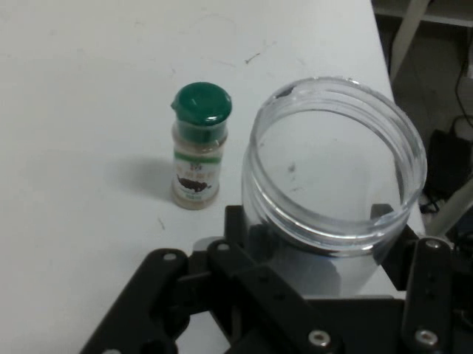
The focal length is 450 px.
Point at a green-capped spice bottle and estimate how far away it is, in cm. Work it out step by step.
Location: (201, 105)
Edges: (174, 145), (222, 145)
Span in pixels = 222 - 174 = 48 px
Real span: about 3.2 cm
Depth = focal length * real span / span in pixels = 450 * 3.2 / 48 = 30.0 cm
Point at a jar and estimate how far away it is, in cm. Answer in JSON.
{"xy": [357, 145], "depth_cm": 18.4}
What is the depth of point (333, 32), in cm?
49.2
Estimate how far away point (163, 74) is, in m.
0.430
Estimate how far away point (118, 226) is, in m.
0.333
